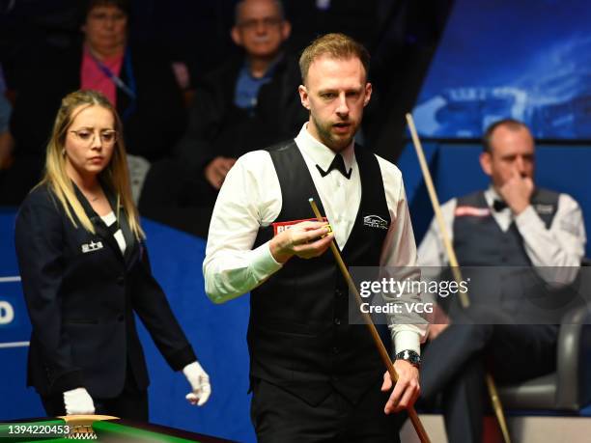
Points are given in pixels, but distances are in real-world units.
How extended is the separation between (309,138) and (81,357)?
1.42m

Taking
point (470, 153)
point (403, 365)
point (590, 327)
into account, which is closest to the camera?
point (403, 365)

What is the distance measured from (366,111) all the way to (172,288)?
224 cm

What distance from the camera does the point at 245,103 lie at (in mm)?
11102

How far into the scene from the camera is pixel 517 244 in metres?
9.80

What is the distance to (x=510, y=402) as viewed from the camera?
8906 millimetres

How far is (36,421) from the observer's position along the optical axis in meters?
5.84

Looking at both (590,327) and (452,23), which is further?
(452,23)

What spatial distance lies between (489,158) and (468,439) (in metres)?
2.10

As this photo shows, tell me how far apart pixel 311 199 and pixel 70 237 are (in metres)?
1.60

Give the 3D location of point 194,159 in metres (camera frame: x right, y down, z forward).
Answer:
(-0.42, -0.26, 10.66)

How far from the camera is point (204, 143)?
1077 cm

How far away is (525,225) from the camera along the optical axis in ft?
32.0

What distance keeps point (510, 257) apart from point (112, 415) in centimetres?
296

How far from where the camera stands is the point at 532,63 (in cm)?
1198

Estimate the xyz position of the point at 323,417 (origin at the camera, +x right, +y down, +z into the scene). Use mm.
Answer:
(63, 446, 5797)

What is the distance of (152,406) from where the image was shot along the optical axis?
9414 mm

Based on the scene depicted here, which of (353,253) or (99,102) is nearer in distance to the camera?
(353,253)

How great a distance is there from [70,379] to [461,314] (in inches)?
99.5

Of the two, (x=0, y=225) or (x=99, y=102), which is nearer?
(x=99, y=102)

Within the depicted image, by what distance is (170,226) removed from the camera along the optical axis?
986 cm

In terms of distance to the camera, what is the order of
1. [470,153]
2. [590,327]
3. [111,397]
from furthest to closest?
[470,153] → [590,327] → [111,397]

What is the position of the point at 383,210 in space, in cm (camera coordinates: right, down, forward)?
(21, -3, 601)
